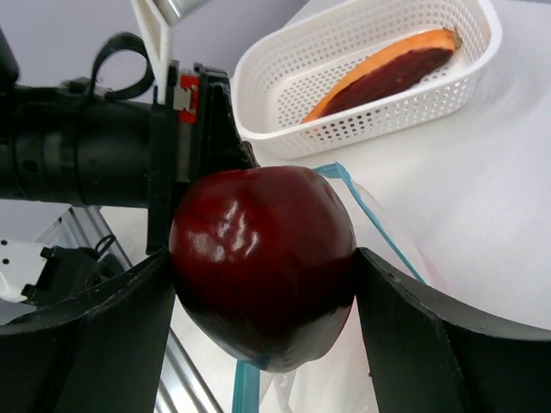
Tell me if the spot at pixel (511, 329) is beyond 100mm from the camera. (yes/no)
no
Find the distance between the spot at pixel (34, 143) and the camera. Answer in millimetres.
147mm
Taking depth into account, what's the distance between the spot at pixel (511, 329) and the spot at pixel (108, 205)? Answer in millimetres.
172mm
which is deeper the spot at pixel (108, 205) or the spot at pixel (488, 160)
the spot at pixel (488, 160)
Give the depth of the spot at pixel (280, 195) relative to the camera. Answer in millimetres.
115mm
